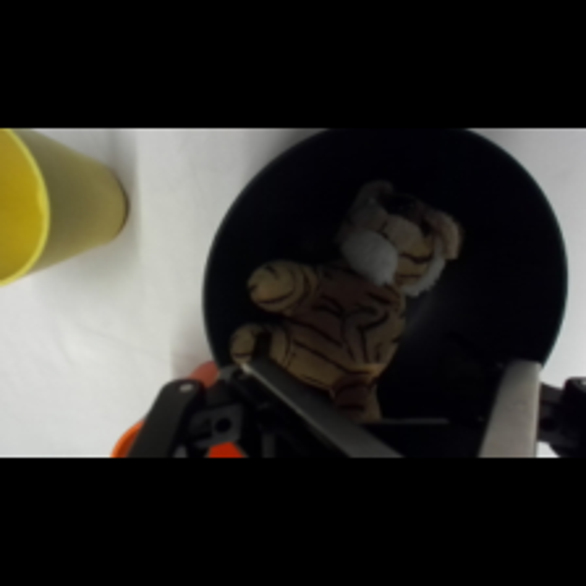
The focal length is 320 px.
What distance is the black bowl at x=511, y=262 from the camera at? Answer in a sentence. The scene depth at the black bowl at x=511, y=262 is 17.3cm.
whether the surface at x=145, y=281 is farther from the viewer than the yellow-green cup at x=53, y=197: Yes.
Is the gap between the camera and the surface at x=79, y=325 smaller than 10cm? No.
